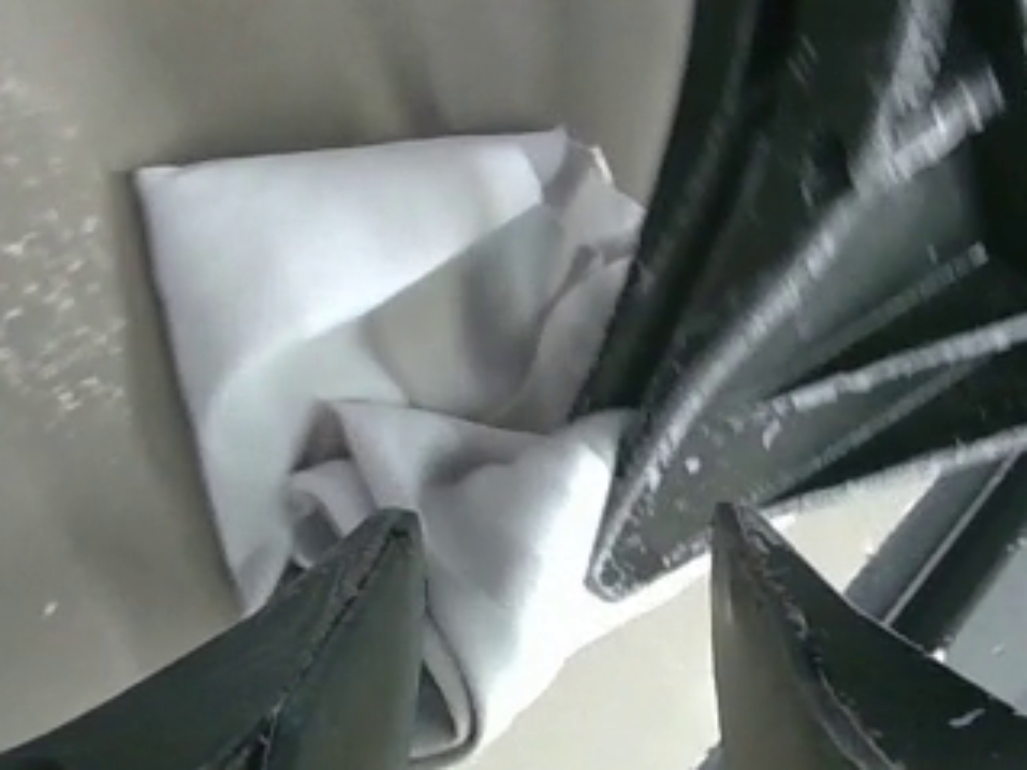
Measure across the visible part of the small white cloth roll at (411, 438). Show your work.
True size ≈ 8.9 cm
Edges: (382, 145), (444, 760)
Size in pixels = √((444 - 382)² + (760 - 145)²) = 618 px
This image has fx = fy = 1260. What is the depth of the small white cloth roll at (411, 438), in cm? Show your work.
Distance = focal length · true size / size in pixels = 1260 · 8.9 / 618 = 18.1 cm
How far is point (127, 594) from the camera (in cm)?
16.3
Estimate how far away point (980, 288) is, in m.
0.170
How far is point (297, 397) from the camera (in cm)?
17.6
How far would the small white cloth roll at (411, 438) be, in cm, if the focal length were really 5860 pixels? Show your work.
Distance = focal length · true size / size in pixels = 5860 · 8.9 / 618 = 84.4 cm
